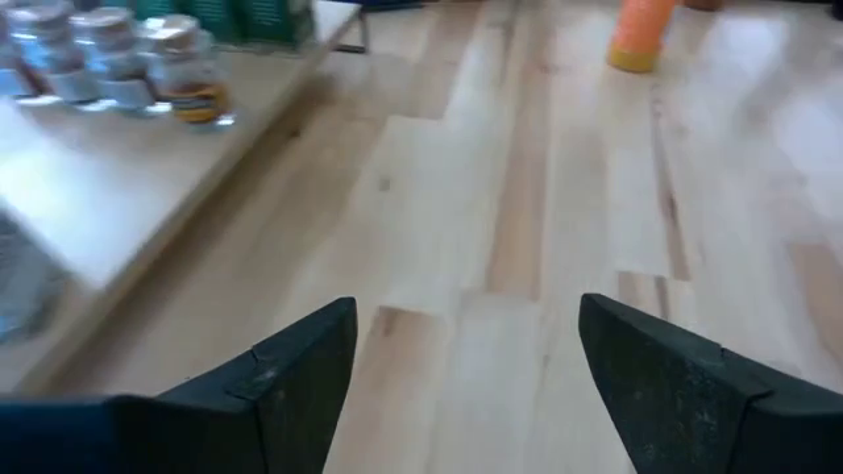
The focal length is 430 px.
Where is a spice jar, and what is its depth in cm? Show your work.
Location: (186, 74)
Endpoints: (151, 78), (215, 60)
Span in pixels = √((215 − 151)² + (78 − 60)²) = 66 px
Actual span ≈ 3.8 cm
Depth = focal length × actual span / span in pixels = 430 × 3.8 / 66 = 24.8 cm
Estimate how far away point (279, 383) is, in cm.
6.4
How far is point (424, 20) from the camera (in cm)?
48.1
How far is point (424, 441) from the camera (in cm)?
19.5
